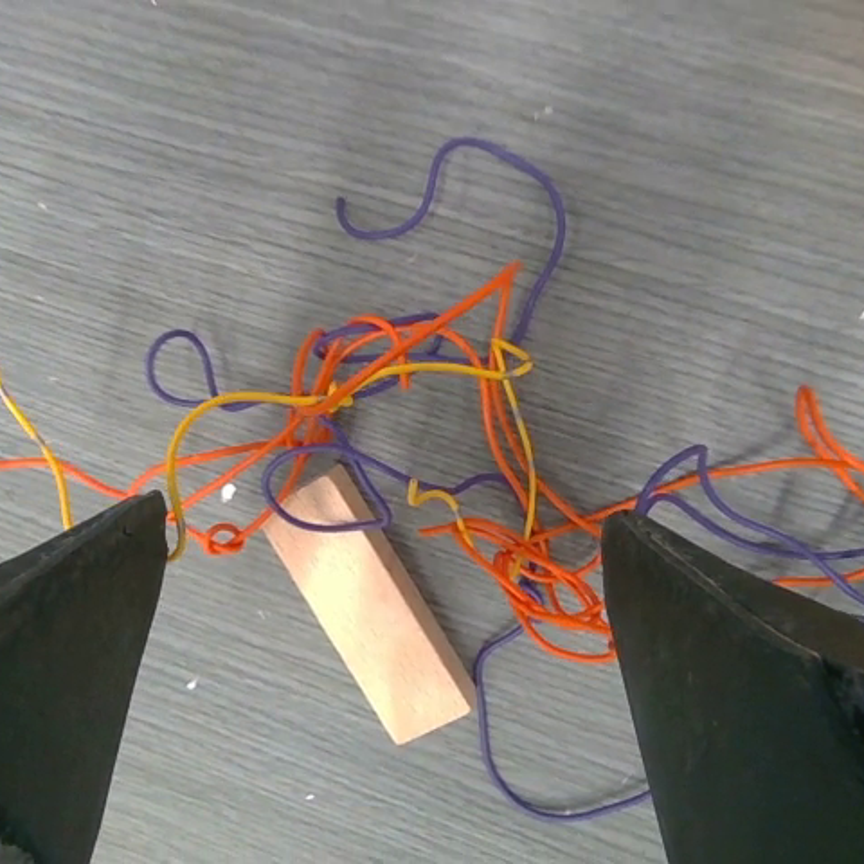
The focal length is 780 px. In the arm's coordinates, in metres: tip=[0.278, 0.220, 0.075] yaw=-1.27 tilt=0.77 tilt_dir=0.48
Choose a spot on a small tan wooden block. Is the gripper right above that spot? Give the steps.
Small tan wooden block: pixel (344, 567)
Spot straight below the gripper: (425, 467)
Error right in the image: about -0.019 m
Error up in the image: about -0.025 m
Image right, in the arm's axes = (cos(yaw), sin(yaw)) = (cos(-1.27), sin(-1.27)) = (0.296, -0.955)
Image up, in the arm's axes = (-sin(yaw), cos(yaw)) = (0.955, 0.296)
Move = error right * image right + error up * image up = -0.019 * (0.296, -0.955) + (-0.025) * (0.955, 0.296) = (-0.029, 0.011) m
Goal = tip + move = (0.278, 0.220) + (-0.029, 0.011) = (0.249, 0.231) m
Length of the move = sqrt((-0.029)^2 + 0.011^2) = 0.031 m
Lined up (within 0.02 m)? 0.031 >= 0.02, so no
